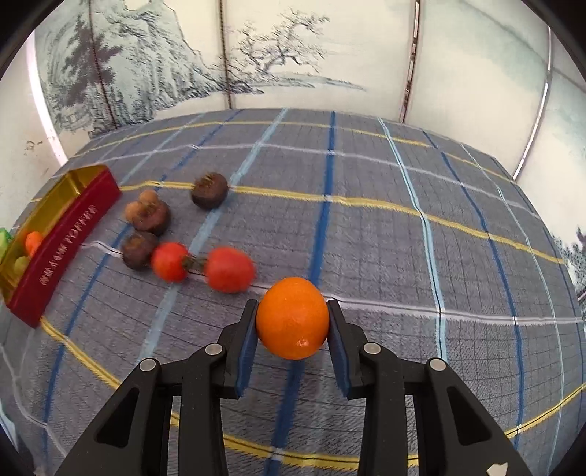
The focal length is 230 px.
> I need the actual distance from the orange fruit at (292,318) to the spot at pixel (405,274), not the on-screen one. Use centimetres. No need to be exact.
12
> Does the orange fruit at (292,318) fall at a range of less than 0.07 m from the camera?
no
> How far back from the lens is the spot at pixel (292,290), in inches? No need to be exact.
4
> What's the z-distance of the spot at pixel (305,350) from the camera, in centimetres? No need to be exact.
10
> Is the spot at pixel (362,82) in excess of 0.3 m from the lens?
yes
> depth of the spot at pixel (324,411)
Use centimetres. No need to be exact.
11
